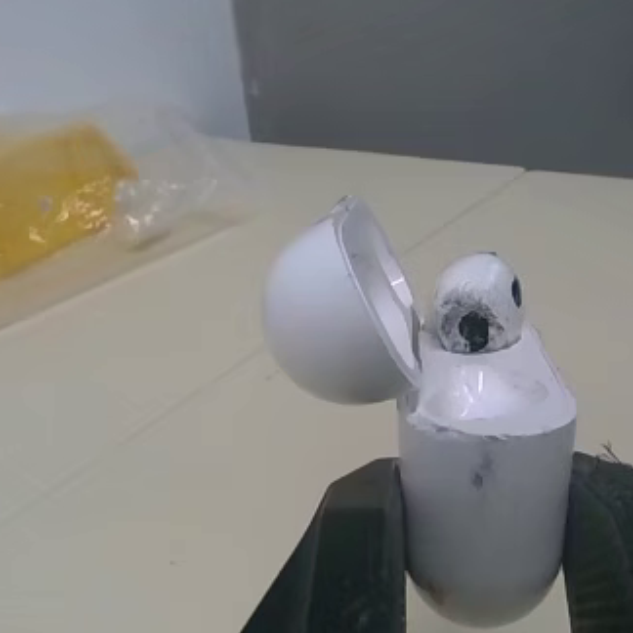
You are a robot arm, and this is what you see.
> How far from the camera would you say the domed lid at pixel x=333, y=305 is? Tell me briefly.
The domed lid at pixel x=333, y=305 has a depth from the camera of 78 millimeters.
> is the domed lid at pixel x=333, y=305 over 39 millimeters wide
No.
